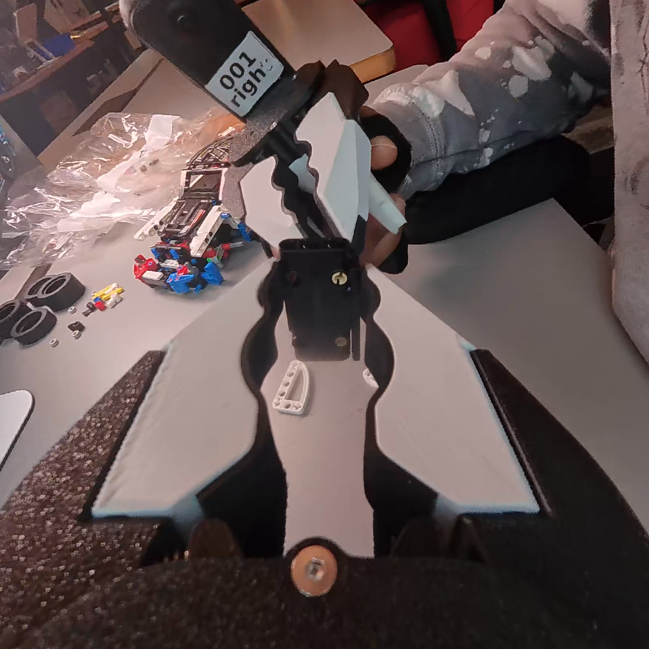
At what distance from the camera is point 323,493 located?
0.23m

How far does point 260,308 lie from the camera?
110 millimetres

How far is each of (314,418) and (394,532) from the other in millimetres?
85

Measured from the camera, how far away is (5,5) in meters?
3.95

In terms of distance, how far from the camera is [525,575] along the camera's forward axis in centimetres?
5.6

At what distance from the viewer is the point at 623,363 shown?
22.2 centimetres

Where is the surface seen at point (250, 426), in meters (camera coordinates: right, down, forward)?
(-0.014, 0.019, 0.077)

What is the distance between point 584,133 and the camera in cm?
35.5

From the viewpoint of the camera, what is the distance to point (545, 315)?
0.26 m

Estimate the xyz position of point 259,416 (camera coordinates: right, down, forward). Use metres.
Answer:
(-0.013, 0.018, 0.079)

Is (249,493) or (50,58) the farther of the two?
(50,58)

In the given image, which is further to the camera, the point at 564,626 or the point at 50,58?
the point at 50,58

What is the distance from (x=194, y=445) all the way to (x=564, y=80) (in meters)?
0.38

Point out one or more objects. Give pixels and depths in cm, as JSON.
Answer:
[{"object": "part-built toy car", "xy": [191, 240], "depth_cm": 41.7}, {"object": "grey table", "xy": [528, 350], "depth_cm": 24.6}, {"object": "black brick assembly", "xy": [319, 297], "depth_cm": 13.6}]

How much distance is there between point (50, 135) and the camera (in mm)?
2932

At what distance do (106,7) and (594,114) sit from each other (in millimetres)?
5306

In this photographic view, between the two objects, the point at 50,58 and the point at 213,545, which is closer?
the point at 213,545

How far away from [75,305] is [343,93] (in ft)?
1.37
